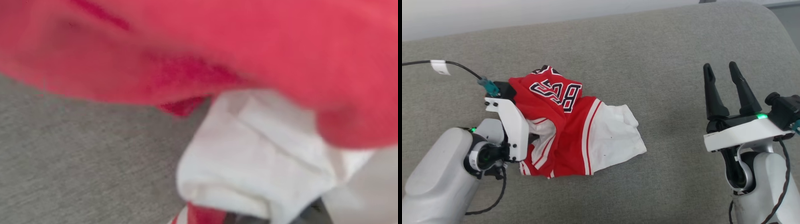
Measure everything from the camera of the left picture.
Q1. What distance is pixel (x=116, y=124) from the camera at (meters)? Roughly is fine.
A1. I'd estimate 0.12 m.

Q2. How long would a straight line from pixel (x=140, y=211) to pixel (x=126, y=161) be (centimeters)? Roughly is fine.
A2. Roughly 2 cm.

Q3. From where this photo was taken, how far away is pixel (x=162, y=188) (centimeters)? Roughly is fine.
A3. Somewhere near 12 cm.

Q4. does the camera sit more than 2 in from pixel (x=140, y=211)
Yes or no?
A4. yes

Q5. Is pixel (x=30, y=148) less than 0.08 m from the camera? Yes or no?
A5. no

